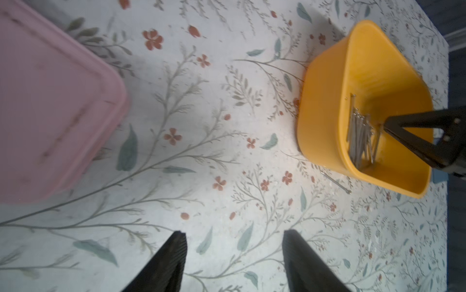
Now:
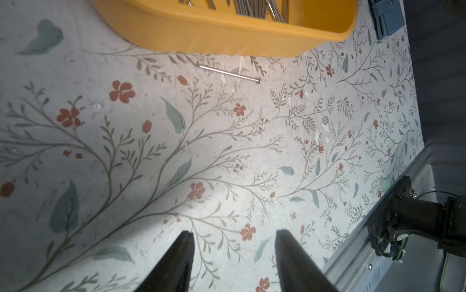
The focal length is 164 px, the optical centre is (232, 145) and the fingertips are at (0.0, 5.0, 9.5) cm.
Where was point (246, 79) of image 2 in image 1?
[341, 188]
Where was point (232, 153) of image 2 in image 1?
[321, 236]
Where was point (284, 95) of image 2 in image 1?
[358, 205]
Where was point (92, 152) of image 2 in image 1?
[265, 208]
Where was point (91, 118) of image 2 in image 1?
[272, 188]
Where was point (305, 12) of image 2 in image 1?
[386, 157]
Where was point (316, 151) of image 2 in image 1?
[366, 256]
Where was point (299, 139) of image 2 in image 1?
[359, 242]
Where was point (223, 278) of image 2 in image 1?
out of view
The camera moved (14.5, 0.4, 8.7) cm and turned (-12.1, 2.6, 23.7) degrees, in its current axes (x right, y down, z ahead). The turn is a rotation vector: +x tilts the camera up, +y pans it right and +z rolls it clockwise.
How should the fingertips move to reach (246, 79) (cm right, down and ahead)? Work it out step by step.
In image 1: (341, 188)
Lens distortion: small
With the camera's turn undone = (341, 188) rotated by (12.1, -2.6, -23.7) degrees = (331, 109)
Shift in x = 331 − 246 = 85 px
Pixels from centre = 331 − 232 = 99 px
Depth = (focal length × move right − pixels from centre × move ahead) ÷ shift = (164 × 14.5 − 99 × 8.7) ÷ 85 = (2378 − 861.3) ÷ 85 = 1516.7 ÷ 85 = 17.8 cm
Right of the camera ≈ 1.5 cm
Down from the camera ≈ -6.8 cm
Offset = (right, down, depth) − fingertips = (1.5, -6.8, 17.8) − (0.0, 5.0, 9.5) = (1.5, -11.8, 8.3) cm
Between the fingers? no
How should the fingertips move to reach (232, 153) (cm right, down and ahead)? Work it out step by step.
In image 1: (321, 236)
Lens distortion: small
With the camera's turn undone = (321, 236) rotated by (12.1, -2.6, -23.7) degrees = (326, 157)
Shift in x = 326 − 232 = 94 px
Pixels from centre = 326 − 232 = 94 px
Depth = (focal length × move right − pixels from centre × move ahead) ÷ shift = (164 × 14.5 − 94 × 8.7) ÷ 94 = (2378 − 817.8) ÷ 94 = 1560.2 ÷ 94 = 16.6 cm
Right of the camera = (x − centre x) × depth ÷ focal length = (232 − 232) × 16.6 ÷ 164 = 0.0 cm
Down from the camera = (y − centre y) × depth ÷ focal length = (153 − 145) × 16.6 ÷ 164 = 0.8 cm
Offset = (right, down, depth) − fingertips = (0.0, 0.8, 16.6) − (0.0, 5.0, 9.5) = (0.0, -4.2, 7.1) cm
Between the fingers? no
